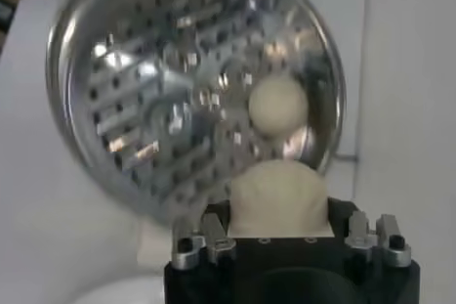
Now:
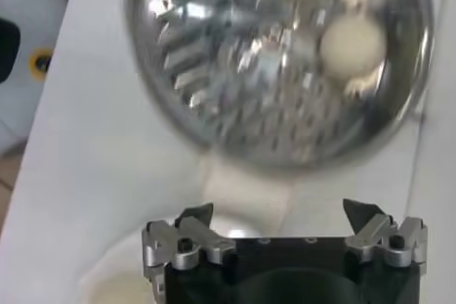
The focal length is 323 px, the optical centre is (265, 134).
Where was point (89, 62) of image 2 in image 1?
[19, 126]
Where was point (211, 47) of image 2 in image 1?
[143, 111]
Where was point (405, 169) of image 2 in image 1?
hidden
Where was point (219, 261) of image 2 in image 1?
on the gripper
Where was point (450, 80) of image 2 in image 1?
[376, 123]
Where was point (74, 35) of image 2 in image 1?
[3, 100]
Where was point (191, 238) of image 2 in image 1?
on the gripper
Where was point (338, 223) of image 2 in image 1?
hidden
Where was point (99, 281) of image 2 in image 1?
out of view
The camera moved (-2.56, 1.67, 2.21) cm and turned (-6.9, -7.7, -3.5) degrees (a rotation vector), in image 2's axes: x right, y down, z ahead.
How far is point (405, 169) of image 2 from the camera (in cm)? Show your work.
Same point in image 1: hidden, so can't triangulate
Estimated depth: about 56.5 cm
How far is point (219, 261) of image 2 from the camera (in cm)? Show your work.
Same point in image 1: it moves with the camera, so can't triangulate
Estimated depth: about 15.0 cm
